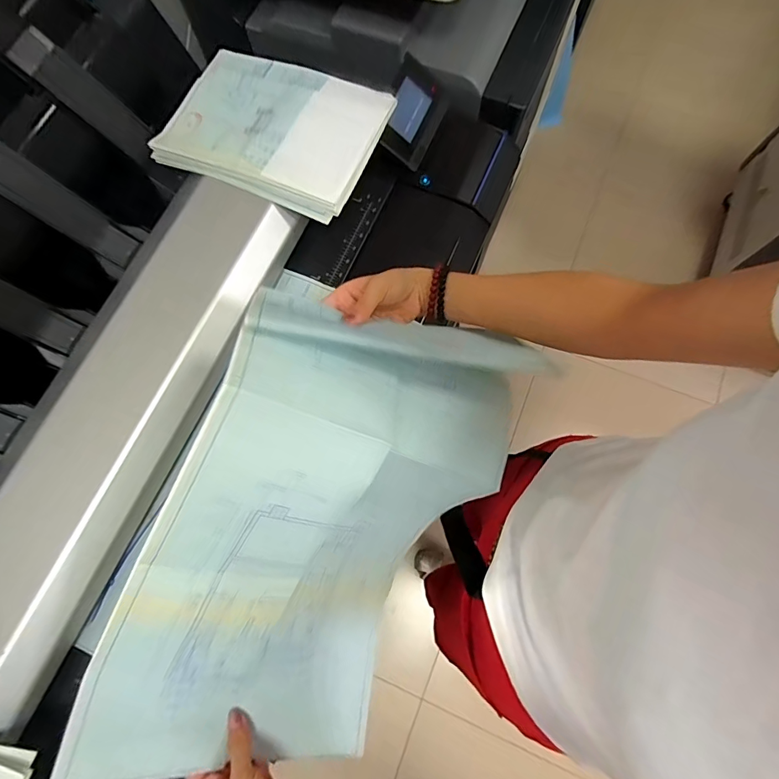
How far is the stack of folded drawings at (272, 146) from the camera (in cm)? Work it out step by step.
Endpoints: (183, 99), (366, 165)
Real span ~ 28.5 cm
Span in pixels = sqrt((366 - 183)**2 + (165 - 99)**2) = 195 px
Focal length ~ 430 px
Distance from the camera = focal length * real span / span in pixels = 430 * 28.5 / 195 = 62.8 cm
